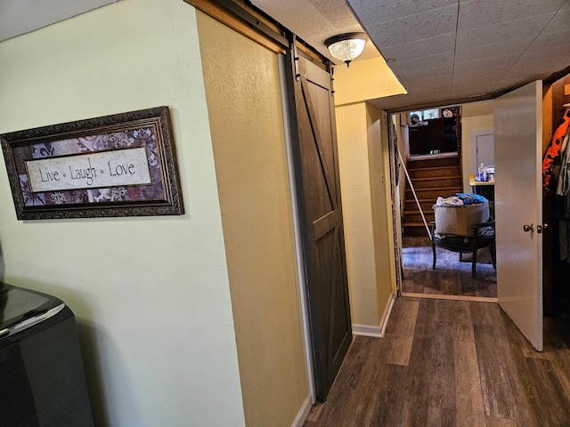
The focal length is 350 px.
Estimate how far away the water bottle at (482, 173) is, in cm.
521.5
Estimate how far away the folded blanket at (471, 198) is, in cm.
407.8
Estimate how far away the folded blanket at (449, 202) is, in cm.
409.0
